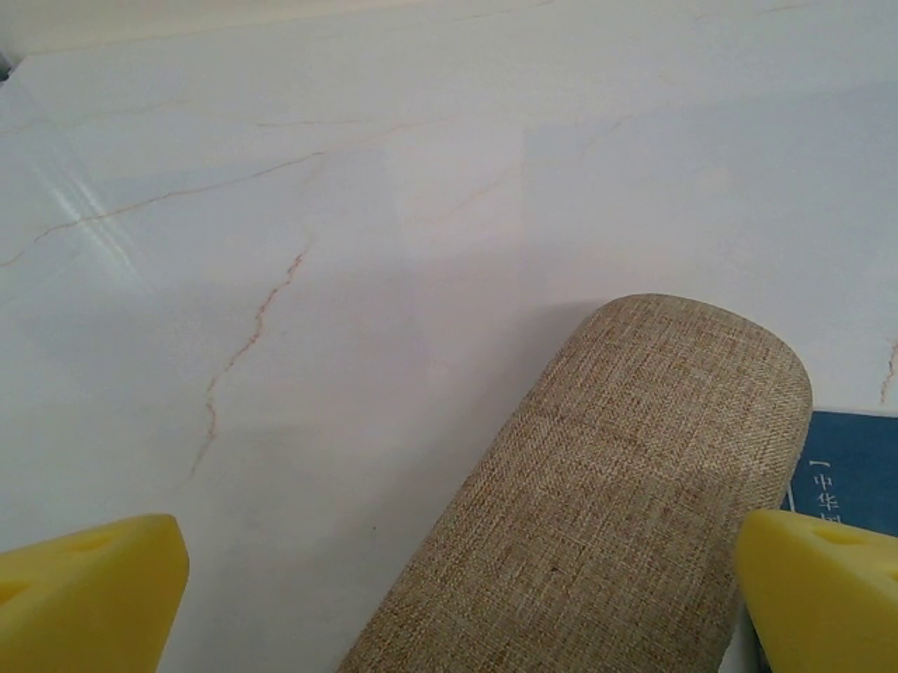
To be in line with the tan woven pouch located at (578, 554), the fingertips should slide 25 mm right.
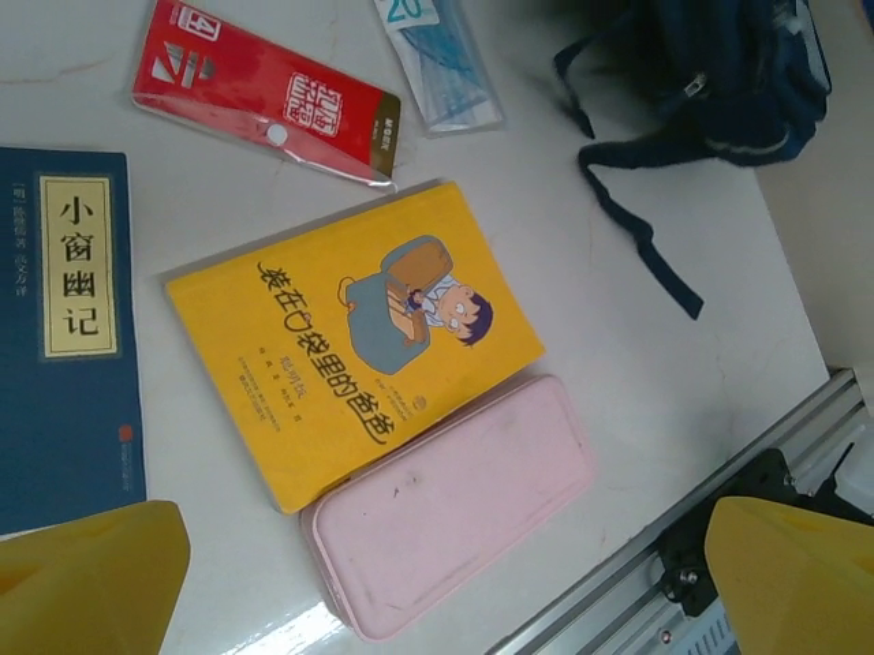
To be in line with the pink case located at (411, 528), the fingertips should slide 18 mm left.
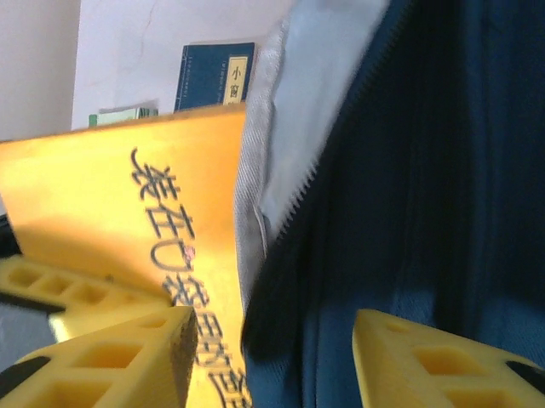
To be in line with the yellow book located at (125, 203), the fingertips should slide 53 mm left.
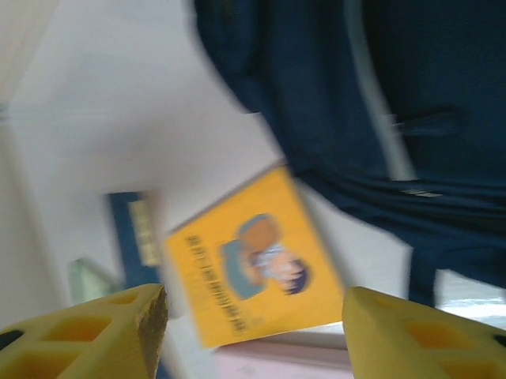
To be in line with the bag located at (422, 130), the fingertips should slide 91 mm right.
